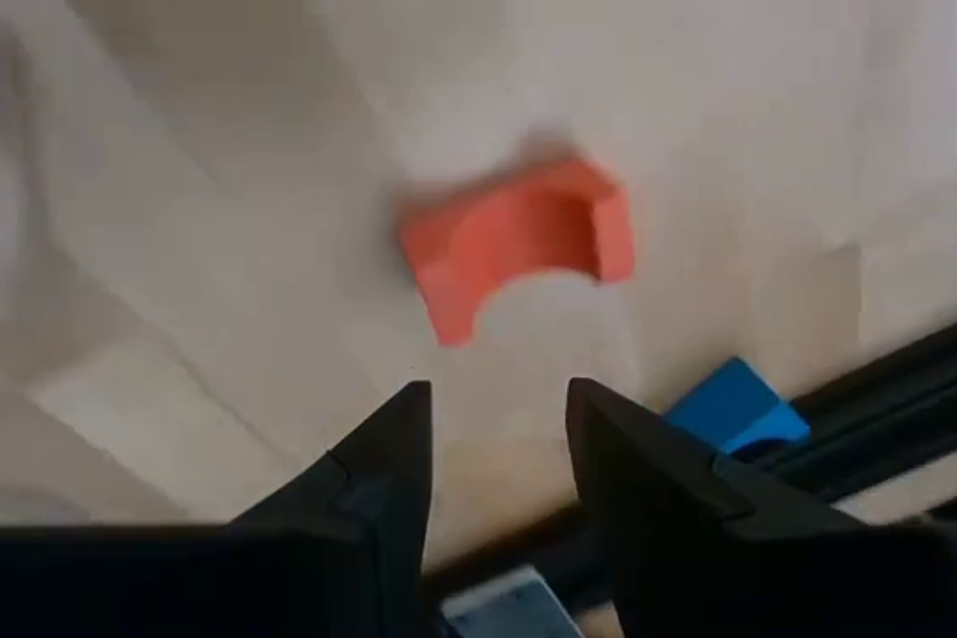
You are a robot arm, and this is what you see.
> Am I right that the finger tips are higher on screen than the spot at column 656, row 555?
Yes.
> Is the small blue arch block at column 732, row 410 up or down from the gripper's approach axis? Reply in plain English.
To aim directly at the small blue arch block at column 732, row 410, the end effector must shift, in its own frame, down.
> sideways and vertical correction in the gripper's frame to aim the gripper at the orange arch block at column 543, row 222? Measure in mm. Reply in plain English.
The sideways and vertical offset from the gripper's axis to the orange arch block at column 543, row 222 is 20mm to the right and 21mm up.
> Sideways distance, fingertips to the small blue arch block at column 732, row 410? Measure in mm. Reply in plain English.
I need to move sideways to line up with the small blue arch block at column 732, row 410, and the move is 113mm to the right.
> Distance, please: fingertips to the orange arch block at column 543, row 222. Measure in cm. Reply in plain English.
The orange arch block at column 543, row 222 lies roughly 8.7cm from the fingertips.
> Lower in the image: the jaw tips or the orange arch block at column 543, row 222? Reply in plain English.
The jaw tips are lower in the image.
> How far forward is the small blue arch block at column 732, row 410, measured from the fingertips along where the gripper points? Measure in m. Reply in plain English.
The remaining forward travel before the fingers are even with the small blue arch block at column 732, row 410 is 0.122m.
